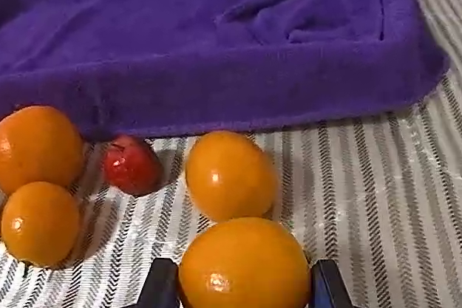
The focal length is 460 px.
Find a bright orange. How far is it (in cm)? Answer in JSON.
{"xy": [245, 272], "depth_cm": 10.6}
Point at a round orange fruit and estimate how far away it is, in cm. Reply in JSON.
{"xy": [40, 215], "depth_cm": 15.4}
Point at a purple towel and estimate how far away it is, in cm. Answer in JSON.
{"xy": [273, 21], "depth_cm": 25.4}
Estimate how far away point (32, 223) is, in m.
0.152
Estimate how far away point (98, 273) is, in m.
0.160
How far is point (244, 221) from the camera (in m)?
0.119
